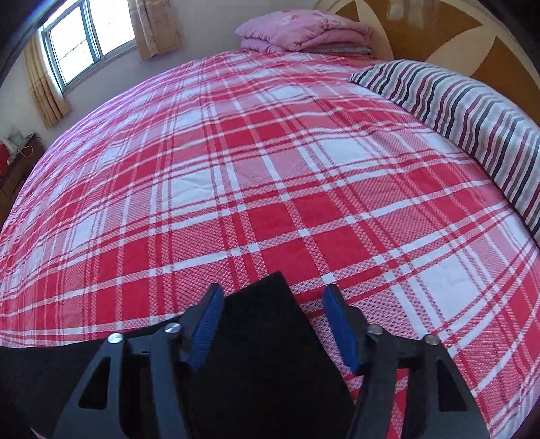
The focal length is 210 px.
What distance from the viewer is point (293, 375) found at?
9.8 centimetres

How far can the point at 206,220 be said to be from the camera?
16.8cm

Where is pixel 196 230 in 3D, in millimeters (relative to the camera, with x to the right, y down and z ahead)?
(-62, -1, 163)

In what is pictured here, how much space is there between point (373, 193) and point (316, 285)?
98 mm

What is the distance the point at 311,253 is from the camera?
142 mm

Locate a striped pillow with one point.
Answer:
(473, 111)

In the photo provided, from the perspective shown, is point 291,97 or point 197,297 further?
point 291,97

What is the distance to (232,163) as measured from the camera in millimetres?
204

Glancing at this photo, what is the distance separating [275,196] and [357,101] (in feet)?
0.80

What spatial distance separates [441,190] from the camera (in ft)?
0.51

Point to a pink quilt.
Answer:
(300, 30)

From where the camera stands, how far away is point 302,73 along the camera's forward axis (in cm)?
35.5

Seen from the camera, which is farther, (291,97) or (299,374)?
(291,97)

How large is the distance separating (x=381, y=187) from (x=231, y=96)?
0.30 m

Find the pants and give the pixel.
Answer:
[266, 324]

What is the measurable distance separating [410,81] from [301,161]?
0.30 meters

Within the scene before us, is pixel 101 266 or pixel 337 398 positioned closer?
pixel 337 398

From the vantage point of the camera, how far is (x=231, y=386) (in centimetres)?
9.6

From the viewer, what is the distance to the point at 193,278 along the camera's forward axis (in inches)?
5.50

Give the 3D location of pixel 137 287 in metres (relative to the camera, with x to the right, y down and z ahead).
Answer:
(-0.110, 0.046, 0.139)
